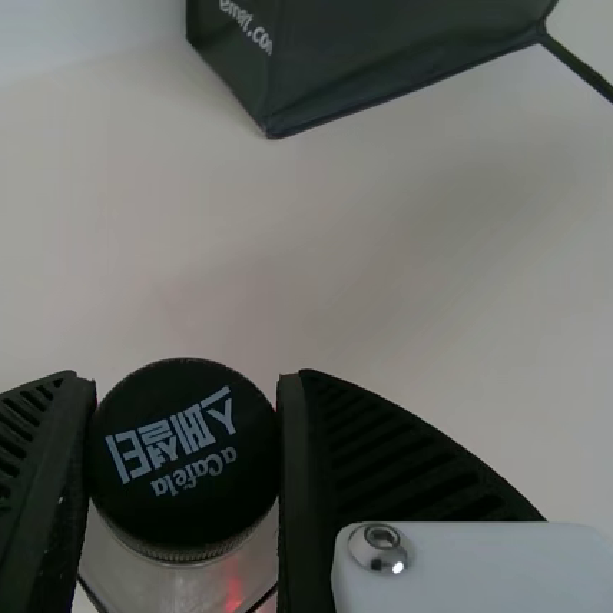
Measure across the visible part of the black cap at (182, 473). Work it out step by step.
Physical size ~ 3.8 cm
Edge pixels: (182, 358), (182, 552)
Size in the image = 552 - 358 = 194 px
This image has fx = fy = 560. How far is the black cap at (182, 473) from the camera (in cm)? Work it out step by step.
Depth = focal length * physical size / size in the image = 560 * 3.8 / 194 = 11.0 cm
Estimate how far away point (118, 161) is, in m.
0.390
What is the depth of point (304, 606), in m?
0.069
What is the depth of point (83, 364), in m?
0.317
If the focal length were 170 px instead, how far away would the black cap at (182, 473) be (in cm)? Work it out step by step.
Depth = focal length * physical size / size in the image = 170 * 3.8 / 194 = 3.3 cm
